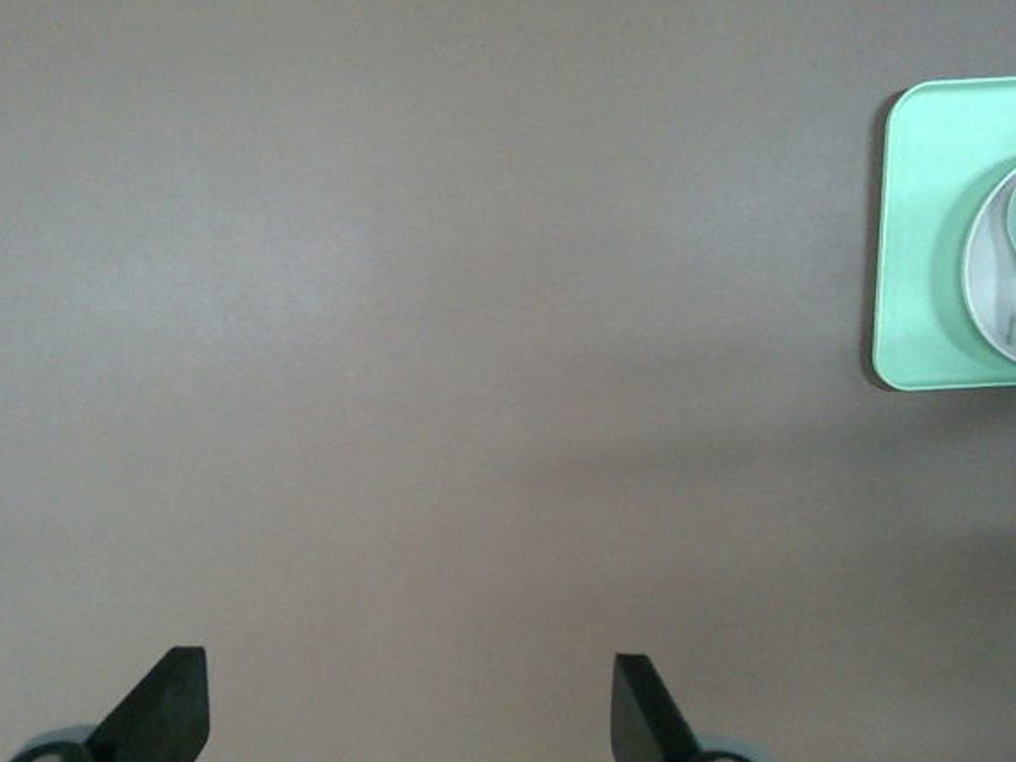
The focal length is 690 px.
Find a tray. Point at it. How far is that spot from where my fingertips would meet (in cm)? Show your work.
Where the fingertips would meet: pixel (411, 692), depth: about 16.4 cm
Tray: pixel (951, 128), depth: about 59.7 cm
Ahead = object depth - fingertip depth = 59.7 - 16.4 = 43.3 cm
Right of the fingertips: about 44.6 cm
Down from the fingertips: about -32.9 cm
Distance = sqrt(ahead^2 + right^2 + down^2) = sqrt(43.3^2 + 44.6^2 + (-32.9)^2) = 70.3 cm
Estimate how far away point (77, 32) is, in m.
0.578
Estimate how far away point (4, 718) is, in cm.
68.4
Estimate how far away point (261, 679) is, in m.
0.680
